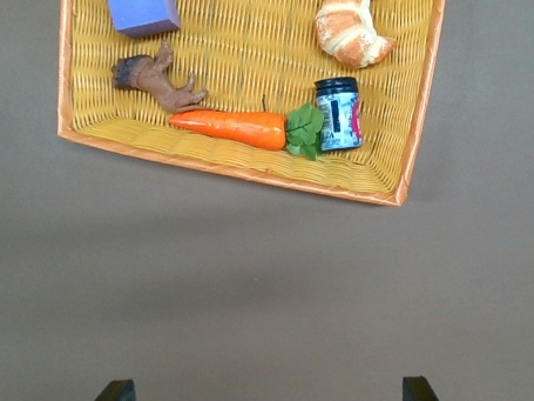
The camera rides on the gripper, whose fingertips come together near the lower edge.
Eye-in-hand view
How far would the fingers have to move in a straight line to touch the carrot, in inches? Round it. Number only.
15
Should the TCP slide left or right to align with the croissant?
right
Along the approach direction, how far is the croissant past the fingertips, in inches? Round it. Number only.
14
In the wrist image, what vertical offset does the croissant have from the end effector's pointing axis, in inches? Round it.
up 9
